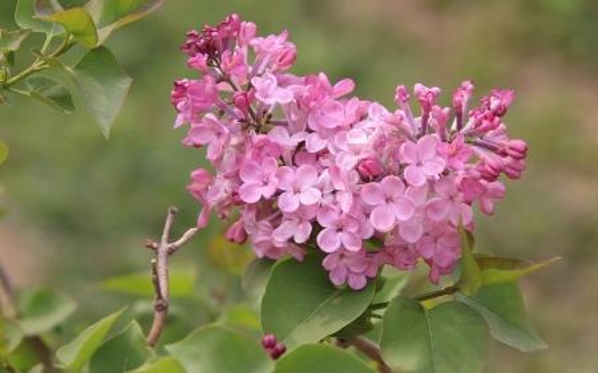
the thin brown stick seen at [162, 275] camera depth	44.1 cm.
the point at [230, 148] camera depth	40.6 cm.
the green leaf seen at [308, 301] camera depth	40.4 cm.
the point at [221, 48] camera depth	41.5 cm.
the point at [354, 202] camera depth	39.4 cm.
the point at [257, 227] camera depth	40.9 cm.
